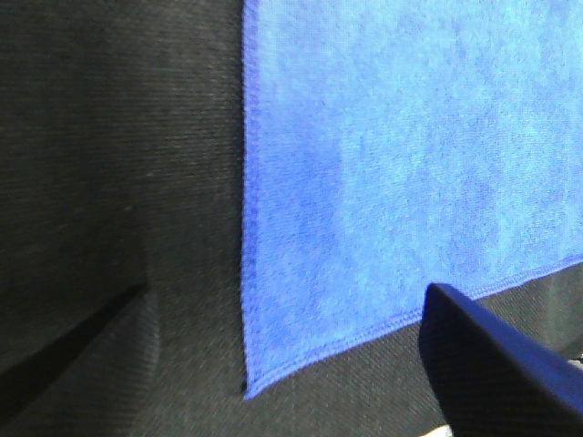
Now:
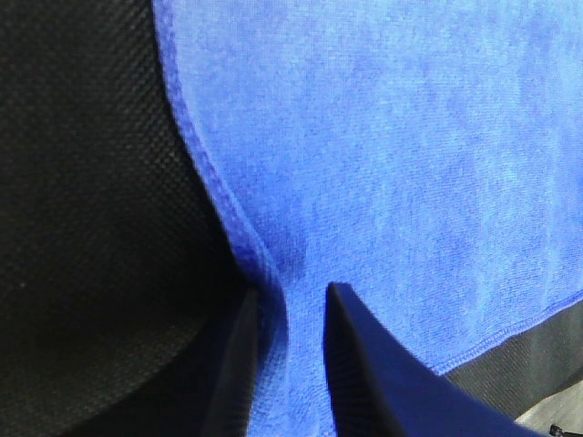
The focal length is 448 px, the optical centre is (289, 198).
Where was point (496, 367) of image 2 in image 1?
[515, 307]
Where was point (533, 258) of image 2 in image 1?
[551, 209]
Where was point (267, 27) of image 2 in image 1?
out of view
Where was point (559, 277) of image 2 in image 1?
[577, 232]
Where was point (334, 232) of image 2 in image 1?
[377, 164]
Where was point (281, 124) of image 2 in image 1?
[337, 67]
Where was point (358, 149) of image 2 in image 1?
[399, 94]
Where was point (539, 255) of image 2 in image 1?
[557, 207]
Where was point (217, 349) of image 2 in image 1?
on the gripper
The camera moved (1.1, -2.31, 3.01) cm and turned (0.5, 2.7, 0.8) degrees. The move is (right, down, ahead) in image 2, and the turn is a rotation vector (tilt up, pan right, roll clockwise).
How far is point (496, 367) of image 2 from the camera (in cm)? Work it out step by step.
In image 1: (515, 307)
Lens distortion: small
With the camera's turn undone = (515, 307) rotated by (-0.5, -2.7, -0.8) degrees = (491, 306)
Parallax in y = 306 - 367 = -61 px
Pixels from centre = 306 - 198 = 108 px
Depth = (focal length · move down - pixels from centre · move ahead) / parallax = (448 · (-2.31) - 108 · 3.01) / (-61) = (-1034.88 - 325.08) / (-61) = -1359.96 / (-61) = 22.3 cm
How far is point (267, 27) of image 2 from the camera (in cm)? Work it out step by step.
In image 1: out of view, so can't triangulate
Depth ≈ 11.7 cm
